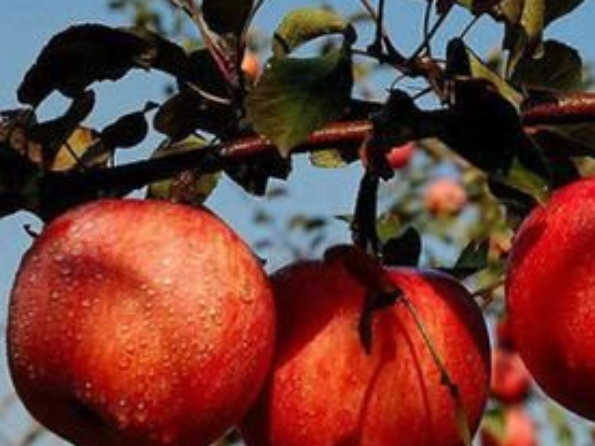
The dark green leaf at <95, 59> and the ripe apple at <139, 330>: distance? Reply in plain English.
Just about 4.0 inches.
What distance separates the ripe apple at <139, 330> from the camera? Reply in plain English.
27.1 inches or so.
